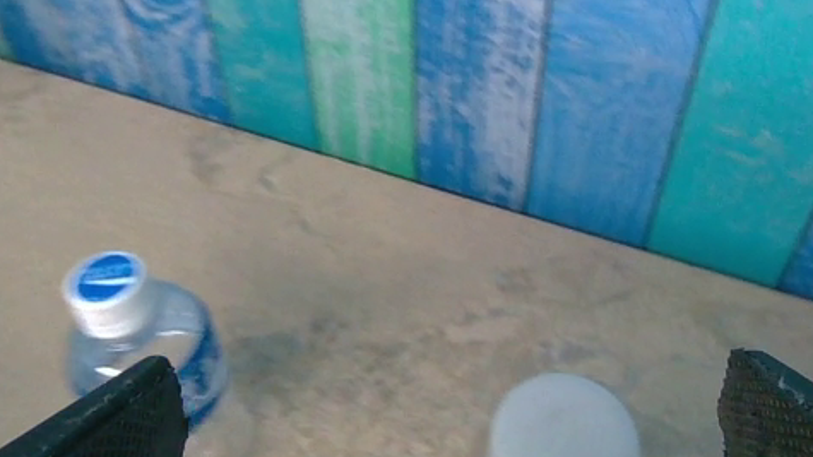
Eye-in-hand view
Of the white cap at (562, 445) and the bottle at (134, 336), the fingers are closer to the white cap.
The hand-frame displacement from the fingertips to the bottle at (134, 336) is 13.2 cm left, 12.1 cm down and 14.1 cm forward.
